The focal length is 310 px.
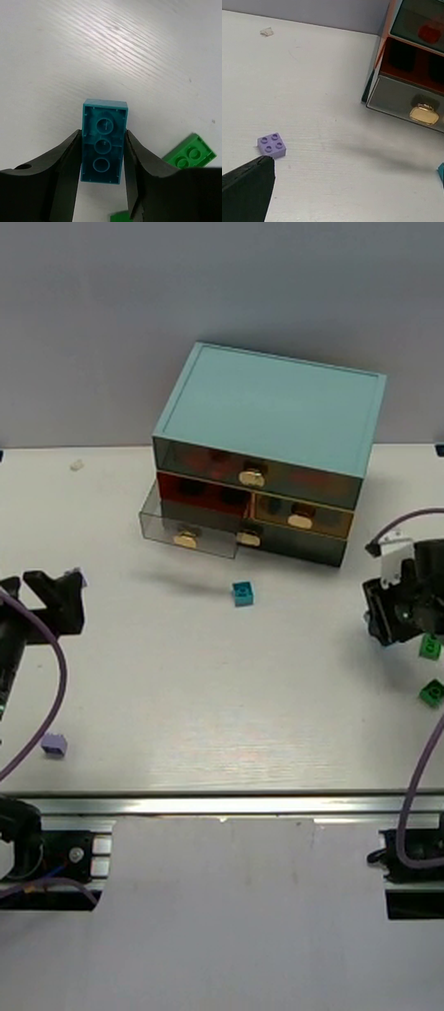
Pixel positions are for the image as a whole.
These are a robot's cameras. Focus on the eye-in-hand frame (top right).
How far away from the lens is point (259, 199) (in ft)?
0.441

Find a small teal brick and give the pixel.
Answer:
[441, 169]

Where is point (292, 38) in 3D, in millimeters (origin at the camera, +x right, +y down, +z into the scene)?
(-80, -148, 652)

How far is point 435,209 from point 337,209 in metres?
0.157

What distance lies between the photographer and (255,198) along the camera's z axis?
0.129m

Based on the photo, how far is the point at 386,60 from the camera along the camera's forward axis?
52.3cm

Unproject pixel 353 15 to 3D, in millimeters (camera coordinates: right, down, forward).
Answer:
(46, -206, 681)

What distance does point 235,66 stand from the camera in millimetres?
572

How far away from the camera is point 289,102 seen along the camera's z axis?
543 millimetres

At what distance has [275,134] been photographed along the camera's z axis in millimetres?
469

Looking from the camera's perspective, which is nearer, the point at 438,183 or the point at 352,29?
the point at 438,183

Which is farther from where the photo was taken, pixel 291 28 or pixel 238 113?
pixel 291 28

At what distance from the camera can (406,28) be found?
439mm

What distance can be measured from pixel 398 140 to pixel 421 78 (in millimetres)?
116

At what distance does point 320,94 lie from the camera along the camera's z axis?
56.8 cm

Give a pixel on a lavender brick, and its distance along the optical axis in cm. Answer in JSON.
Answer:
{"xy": [272, 144], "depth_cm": 46.1}

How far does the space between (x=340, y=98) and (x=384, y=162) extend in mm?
147

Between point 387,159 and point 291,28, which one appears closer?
point 387,159

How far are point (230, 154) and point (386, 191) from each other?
0.780 ft
